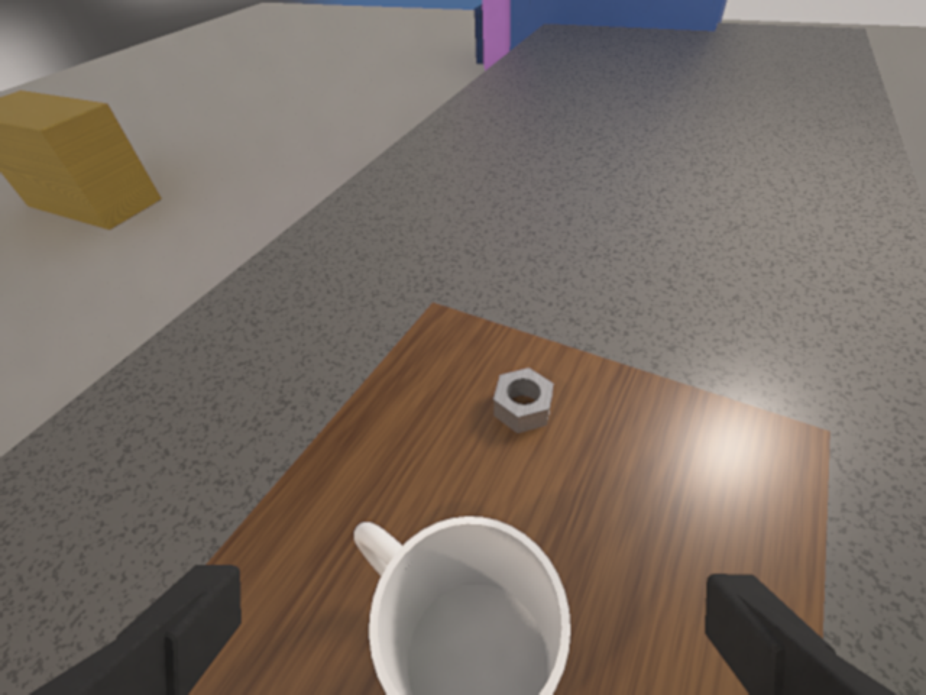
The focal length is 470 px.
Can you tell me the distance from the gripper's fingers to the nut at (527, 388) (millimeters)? 252 millimeters.
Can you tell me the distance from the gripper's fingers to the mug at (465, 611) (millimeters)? 174 millimeters.
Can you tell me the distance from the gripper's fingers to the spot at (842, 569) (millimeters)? 270 millimeters.
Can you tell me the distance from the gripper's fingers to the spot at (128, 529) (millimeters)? 301 millimeters.
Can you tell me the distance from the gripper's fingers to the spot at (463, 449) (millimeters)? 225 millimeters.
